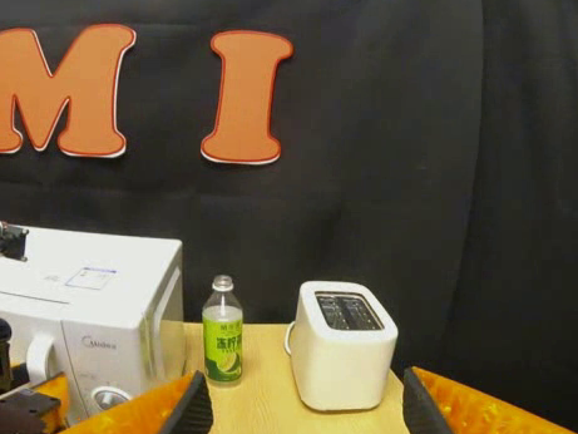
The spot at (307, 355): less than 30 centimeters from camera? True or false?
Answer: false
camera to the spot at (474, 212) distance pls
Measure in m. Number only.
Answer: 0.840
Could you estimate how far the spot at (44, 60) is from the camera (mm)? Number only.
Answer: 632
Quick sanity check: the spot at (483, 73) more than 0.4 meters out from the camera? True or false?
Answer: true
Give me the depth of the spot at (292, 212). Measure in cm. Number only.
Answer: 79.0
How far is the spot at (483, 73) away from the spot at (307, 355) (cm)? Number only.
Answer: 78.1
